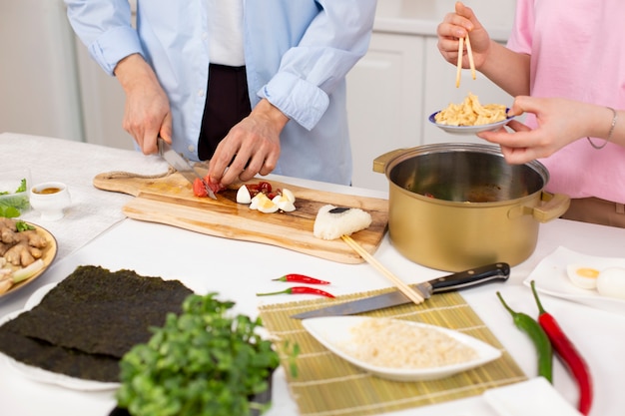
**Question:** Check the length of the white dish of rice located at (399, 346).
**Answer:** About 208 mm.

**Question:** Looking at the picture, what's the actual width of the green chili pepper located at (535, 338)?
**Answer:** It measures about 17 mm.

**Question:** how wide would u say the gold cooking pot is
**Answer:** Around 216 mm, I'd say.

